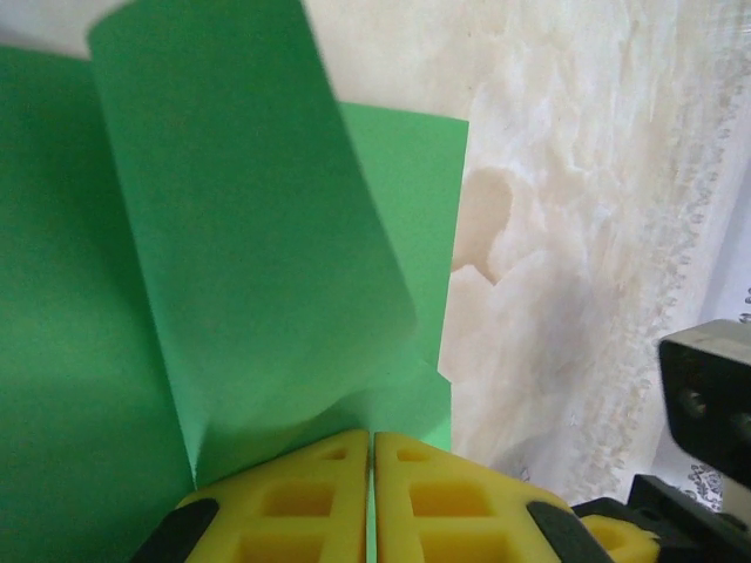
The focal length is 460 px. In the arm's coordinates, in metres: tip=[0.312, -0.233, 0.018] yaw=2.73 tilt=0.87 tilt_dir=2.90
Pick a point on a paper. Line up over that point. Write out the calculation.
Paper: at (241, 313)
Where the gripper would land: (356, 445)
Error right in the image ≈ -0.027 m
Error up in the image ≈ 0.039 m
Image right, in the arm's axes = (cos(yaw), sin(yaw)) = (cos(2.73), sin(2.73)) = (-0.916, 0.400)
Image up, in the arm's axes = (-sin(yaw), cos(yaw)) = (-0.400, -0.916)
Move = error right × image right + error up × image up = -0.027 × (-0.916, 0.400) + 0.039 × (-0.400, -0.916) = (0.009, -0.047) m
Goal = tip + move = (0.312, -0.233) + (0.009, -0.047) = (0.321, -0.280) m
Length of the move = √(0.009² + (-0.047)²) = 0.048 m
Lined up already (within 0.02 m)? 0.048 ≥ 0.02, so no
